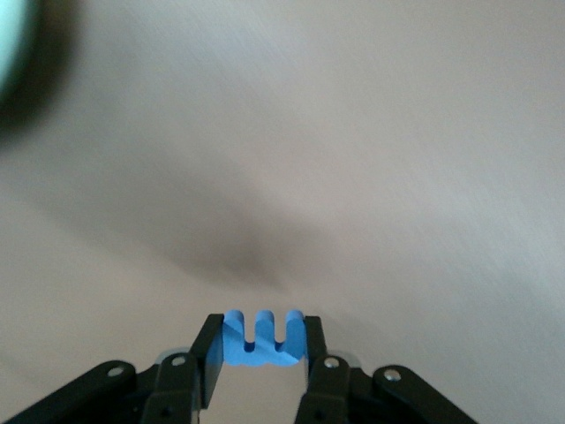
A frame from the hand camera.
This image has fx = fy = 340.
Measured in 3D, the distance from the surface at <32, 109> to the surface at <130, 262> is 0.108 meters.
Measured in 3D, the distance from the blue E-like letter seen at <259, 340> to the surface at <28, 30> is 0.203 meters.
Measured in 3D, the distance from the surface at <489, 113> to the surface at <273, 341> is 0.156 meters.
